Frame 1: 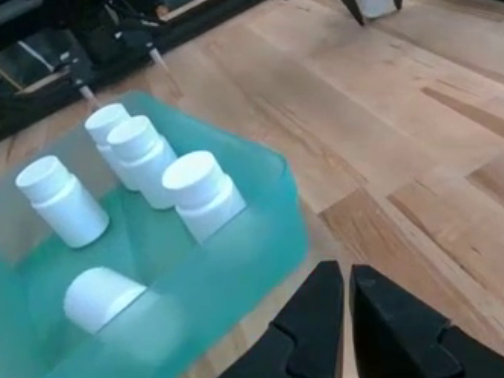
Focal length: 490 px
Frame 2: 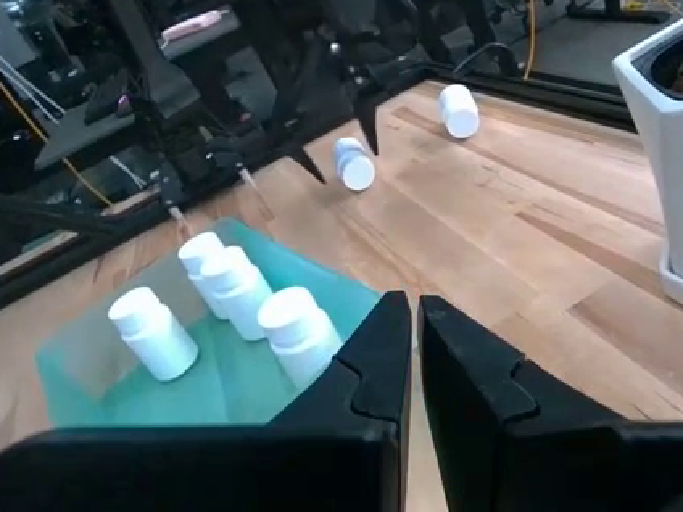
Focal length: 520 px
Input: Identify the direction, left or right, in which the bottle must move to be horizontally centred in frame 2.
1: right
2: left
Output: 1: right
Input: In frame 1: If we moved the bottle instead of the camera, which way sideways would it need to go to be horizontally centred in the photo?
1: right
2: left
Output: 1: right
